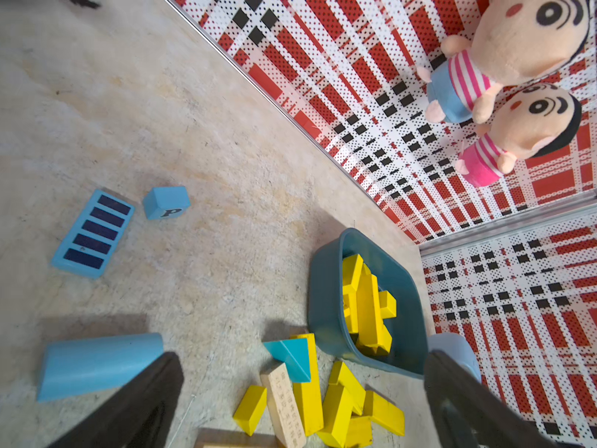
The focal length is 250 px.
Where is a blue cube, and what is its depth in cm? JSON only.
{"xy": [166, 202], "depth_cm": 21.5}
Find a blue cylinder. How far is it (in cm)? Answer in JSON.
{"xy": [84, 366], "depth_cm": 14.7}
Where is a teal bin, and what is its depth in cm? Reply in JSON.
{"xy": [405, 360], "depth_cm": 42.6}
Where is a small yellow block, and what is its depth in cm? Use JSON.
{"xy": [251, 409], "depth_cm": 21.8}
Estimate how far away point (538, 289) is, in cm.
62.3
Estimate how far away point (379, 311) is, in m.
0.35
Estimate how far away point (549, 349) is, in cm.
56.7
